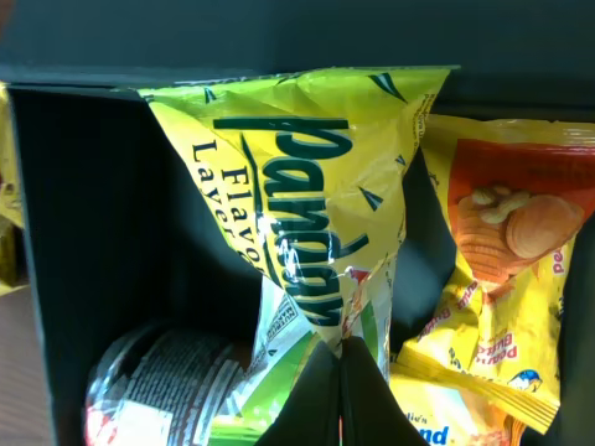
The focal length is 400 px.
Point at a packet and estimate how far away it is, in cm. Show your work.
Position in the image: (295, 144)
Edge pixels: (293, 75), (322, 337)
Size in the image = √((322 − 293)² + (337 − 75)²) = 264 px
Physical size ≈ 4.8 cm
Distance = focal length × physical size / size in the image = 400 × 4.8 / 264 = 7.3 cm
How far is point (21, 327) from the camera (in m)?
0.257
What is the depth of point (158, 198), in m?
0.198
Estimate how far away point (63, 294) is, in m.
0.151
